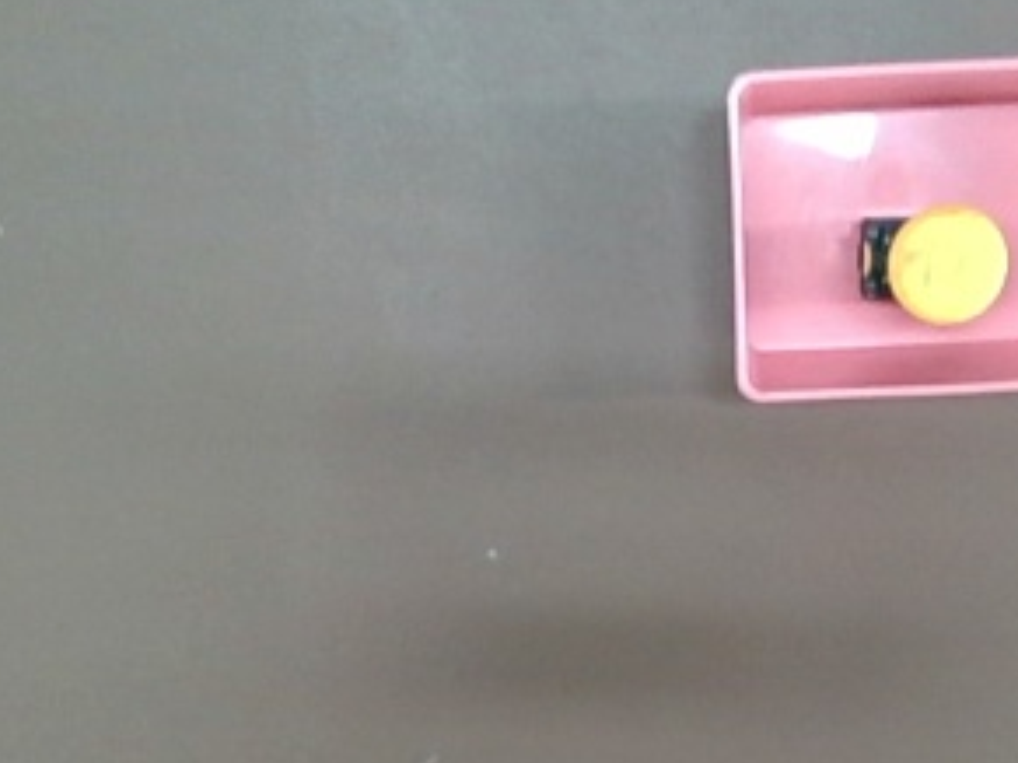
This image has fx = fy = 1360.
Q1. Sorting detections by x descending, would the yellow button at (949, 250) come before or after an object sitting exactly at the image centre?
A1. before

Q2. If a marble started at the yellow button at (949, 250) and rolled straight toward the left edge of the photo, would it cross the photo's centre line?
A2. yes

